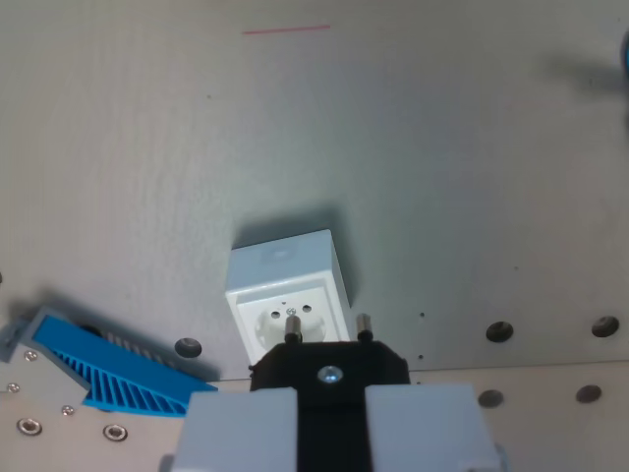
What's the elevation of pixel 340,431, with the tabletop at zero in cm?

23.9

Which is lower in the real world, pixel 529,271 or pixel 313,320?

pixel 529,271

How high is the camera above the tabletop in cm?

31.3

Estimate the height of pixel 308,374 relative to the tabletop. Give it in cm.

22.5

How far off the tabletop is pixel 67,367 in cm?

3.1

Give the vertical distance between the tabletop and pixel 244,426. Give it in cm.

24.0

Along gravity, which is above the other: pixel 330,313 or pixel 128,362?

pixel 330,313

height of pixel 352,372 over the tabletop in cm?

22.5

